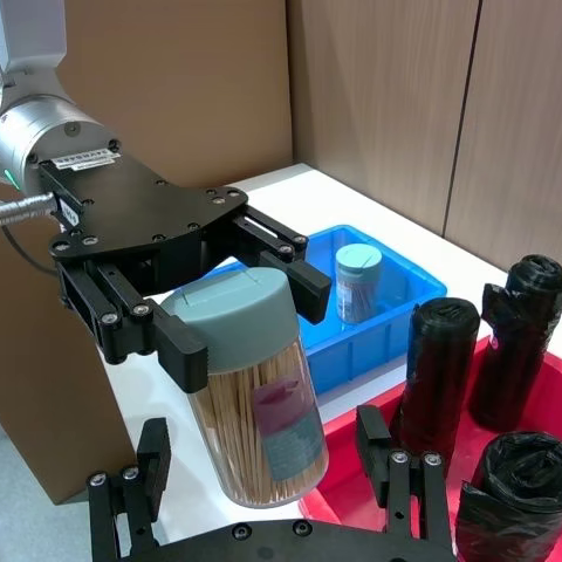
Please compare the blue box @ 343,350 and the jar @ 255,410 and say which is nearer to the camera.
the jar

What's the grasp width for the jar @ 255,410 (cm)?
~4.5 centimetres

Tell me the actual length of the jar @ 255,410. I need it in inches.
~3.5 inches

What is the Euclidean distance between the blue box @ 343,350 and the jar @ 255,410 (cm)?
~29.0 centimetres

